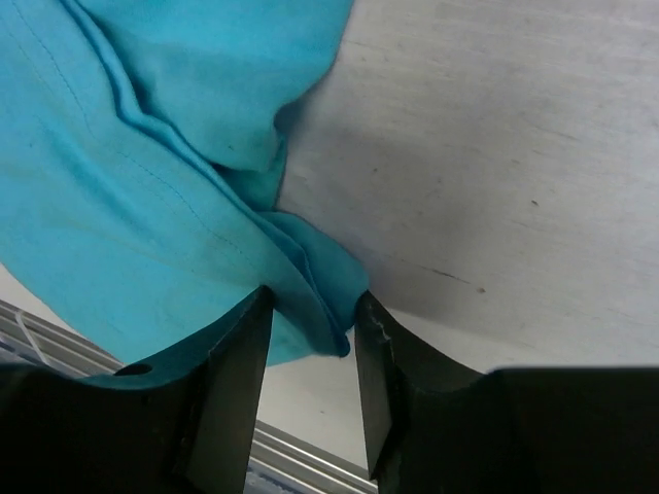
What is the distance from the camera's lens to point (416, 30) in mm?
97

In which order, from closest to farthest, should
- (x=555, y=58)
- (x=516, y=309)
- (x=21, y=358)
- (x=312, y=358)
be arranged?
(x=555, y=58)
(x=516, y=309)
(x=312, y=358)
(x=21, y=358)

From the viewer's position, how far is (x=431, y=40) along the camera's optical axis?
0.097 meters

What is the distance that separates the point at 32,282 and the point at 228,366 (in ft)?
0.426

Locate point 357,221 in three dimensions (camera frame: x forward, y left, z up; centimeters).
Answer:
(13.6, -0.9, 1.1)

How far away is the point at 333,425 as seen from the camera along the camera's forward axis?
22.1cm

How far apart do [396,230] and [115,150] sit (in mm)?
92

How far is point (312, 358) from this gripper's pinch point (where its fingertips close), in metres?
0.054

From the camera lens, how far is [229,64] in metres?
0.109

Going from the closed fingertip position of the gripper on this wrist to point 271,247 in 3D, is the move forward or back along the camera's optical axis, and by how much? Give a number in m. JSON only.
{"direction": "back", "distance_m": 0.020}

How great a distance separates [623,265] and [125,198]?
152mm

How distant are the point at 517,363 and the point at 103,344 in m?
0.178

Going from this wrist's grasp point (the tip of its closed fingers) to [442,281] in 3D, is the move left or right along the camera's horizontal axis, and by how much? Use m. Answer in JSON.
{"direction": "right", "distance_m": 0.045}

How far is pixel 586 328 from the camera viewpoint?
127 millimetres

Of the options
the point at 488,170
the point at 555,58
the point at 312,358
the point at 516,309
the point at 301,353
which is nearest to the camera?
the point at 555,58

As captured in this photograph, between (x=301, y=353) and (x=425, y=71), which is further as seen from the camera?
(x=301, y=353)

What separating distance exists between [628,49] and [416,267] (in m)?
0.079

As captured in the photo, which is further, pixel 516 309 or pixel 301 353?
pixel 301 353

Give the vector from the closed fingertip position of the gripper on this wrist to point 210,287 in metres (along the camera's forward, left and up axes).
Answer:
(0.000, 0.038, 0.004)

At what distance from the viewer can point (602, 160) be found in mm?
98

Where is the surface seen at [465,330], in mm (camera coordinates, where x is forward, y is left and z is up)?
(146, -49, -28)

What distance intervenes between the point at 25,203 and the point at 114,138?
61 millimetres

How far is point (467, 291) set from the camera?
13.6 cm

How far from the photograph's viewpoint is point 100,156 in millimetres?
126

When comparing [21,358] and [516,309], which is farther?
[21,358]

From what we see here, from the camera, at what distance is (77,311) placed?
175 millimetres

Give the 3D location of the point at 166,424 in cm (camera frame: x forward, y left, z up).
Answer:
(6.1, 2.5, -2.6)
